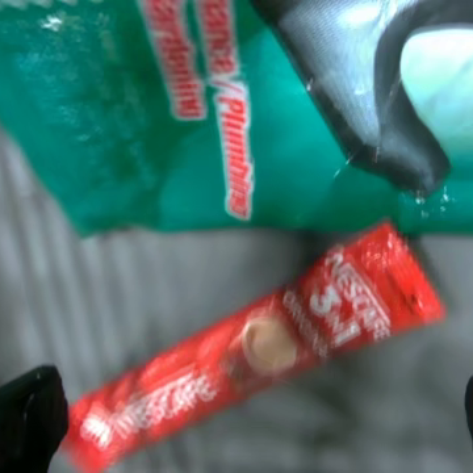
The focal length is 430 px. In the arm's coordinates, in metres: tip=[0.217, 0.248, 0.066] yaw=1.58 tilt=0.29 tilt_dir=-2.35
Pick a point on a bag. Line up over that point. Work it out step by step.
Bag: at (448, 116)
Going straight down, the gripper lands at: (296, 317)
Offset right in the picture ≈ 0.037 m
Offset up in the picture ≈ 0.060 m
Picture right, in the arm's axes = (cos(yaw), sin(yaw)) = (cos(1.58), sin(1.58)) = (-0.009, 1.000)
Picture up, in the arm's axes = (-sin(yaw), cos(yaw)) = (-1.000, -0.009)
Move = offset right × picture right + offset up × picture up = 0.037 × (-0.009, 1.000) + 0.060 × (-1.000, -0.009) = (-0.060, 0.036) m
Goal = tip + move = (0.217, 0.248) + (-0.060, 0.036) = (0.157, 0.284) m
Length of the move = √((-0.060)² + 0.036²) = 0.070 m
Already lined up (within 0.02 m)? 0.070 ≥ 0.02, so no
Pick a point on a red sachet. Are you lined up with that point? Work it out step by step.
Red sachet: at (364, 297)
Going straight down, the gripper lands at: (296, 317)
Offset right in the picture ≈ 0.020 m
Offset up in the picture ≈ 0.009 m
Picture right, in the arm's axes = (cos(yaw), sin(yaw)) = (cos(1.58), sin(1.58)) = (-0.009, 1.000)
Picture up, in the arm's axes = (-sin(yaw), cos(yaw)) = (-1.000, -0.009)
Move = offset right × picture right + offset up × picture up = 0.020 × (-0.009, 1.000) + 0.009 × (-1.000, -0.009) = (-0.009, 0.020) m
Goal = tip + move = (0.217, 0.248) + (-0.009, 0.020) = (0.208, 0.268) m
Length of the move = √((-0.009)² + 0.020²) = 0.022 m
Lined up (within 0.02 m)? 0.022 ≥ 0.02, so no
